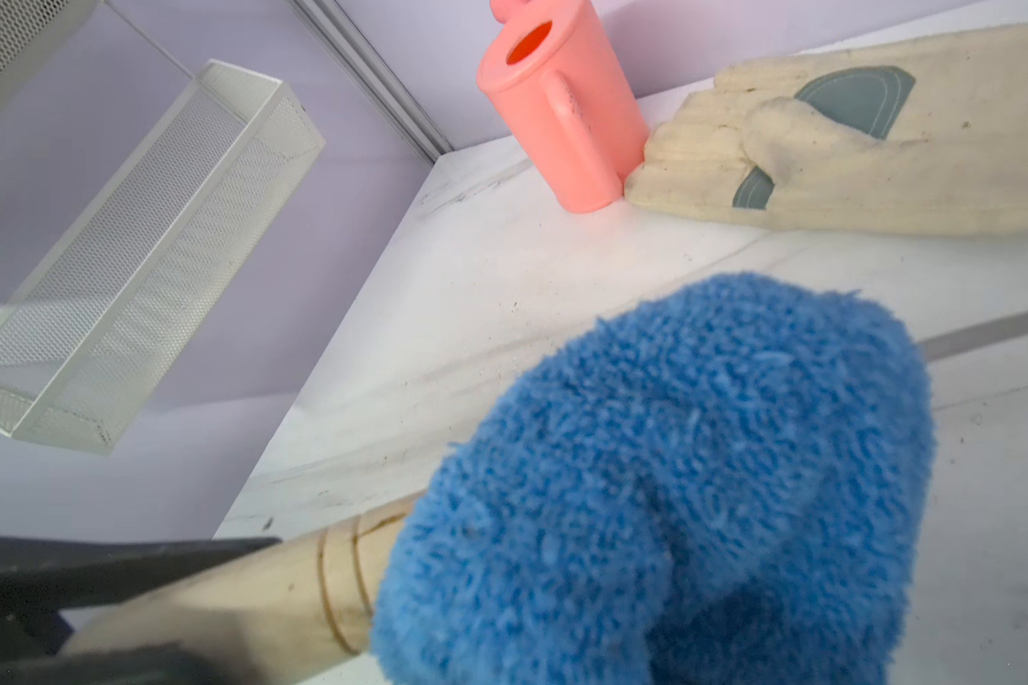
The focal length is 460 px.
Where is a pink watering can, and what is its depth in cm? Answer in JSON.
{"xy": [554, 85], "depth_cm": 29.0}
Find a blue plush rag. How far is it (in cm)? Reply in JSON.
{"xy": [649, 483], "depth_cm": 5.7}
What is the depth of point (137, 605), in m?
0.07
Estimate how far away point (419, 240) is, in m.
0.55
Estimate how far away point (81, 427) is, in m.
0.35
